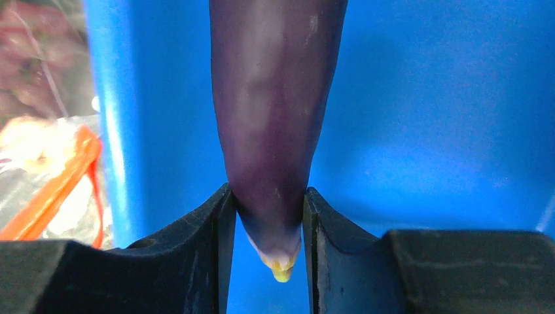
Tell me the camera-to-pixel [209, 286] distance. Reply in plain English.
Roughly 9.4cm.

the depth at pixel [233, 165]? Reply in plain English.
Its depth is about 11.8cm.

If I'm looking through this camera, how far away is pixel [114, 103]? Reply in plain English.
Depth: 10.5cm.

